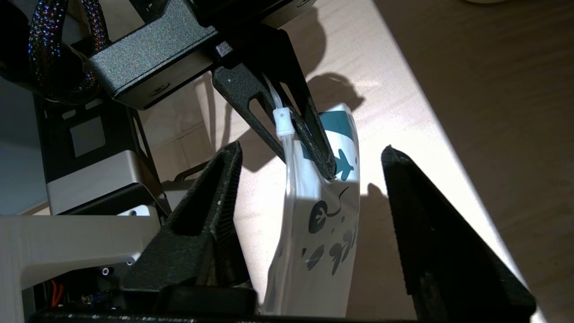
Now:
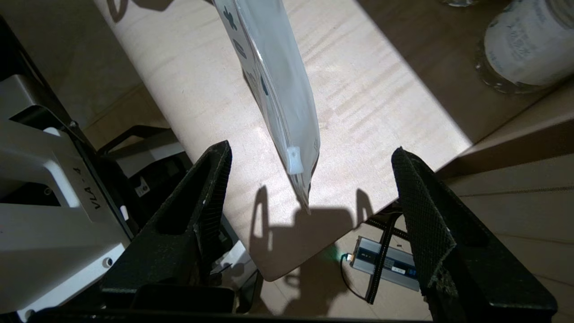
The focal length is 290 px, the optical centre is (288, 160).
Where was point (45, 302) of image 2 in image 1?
out of view
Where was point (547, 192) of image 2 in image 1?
out of view
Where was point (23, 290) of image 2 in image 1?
out of view
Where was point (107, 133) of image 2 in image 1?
[189, 151]
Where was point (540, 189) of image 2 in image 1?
out of view
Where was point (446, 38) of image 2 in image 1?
out of view
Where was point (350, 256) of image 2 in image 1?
out of view
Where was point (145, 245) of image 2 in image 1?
on the gripper
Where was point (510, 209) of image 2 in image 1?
out of view
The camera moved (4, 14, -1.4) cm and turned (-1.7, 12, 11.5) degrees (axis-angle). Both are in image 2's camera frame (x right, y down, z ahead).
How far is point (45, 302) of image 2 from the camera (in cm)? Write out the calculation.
Same point in image 1: out of view, so can't triangulate
Depth by eye ≈ 32.3 cm
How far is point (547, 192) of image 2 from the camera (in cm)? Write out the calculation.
Same point in image 1: out of view, so can't triangulate
Depth by eye ≈ 49.1 cm
